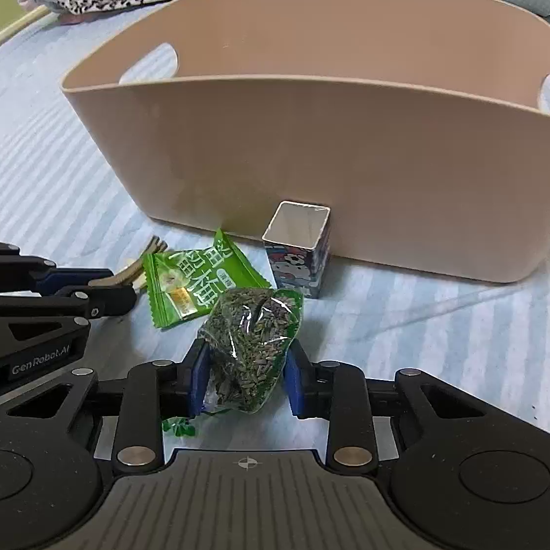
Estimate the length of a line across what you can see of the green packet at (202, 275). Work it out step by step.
True span ≈ 5.8 cm
Edge pixels: (148, 294), (247, 260)
Span in the image = √((247 - 148)² + (294 - 260)²) = 105 px
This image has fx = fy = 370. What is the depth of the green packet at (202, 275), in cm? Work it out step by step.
Distance = focal length · true span / span in the image = 370 · 5.8 / 105 = 20.4 cm
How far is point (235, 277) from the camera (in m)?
0.196
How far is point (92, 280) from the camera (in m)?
0.200
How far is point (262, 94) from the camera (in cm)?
11.9
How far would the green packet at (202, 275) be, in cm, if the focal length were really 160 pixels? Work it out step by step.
Distance = focal length · true span / span in the image = 160 · 5.8 / 105 = 8.8 cm
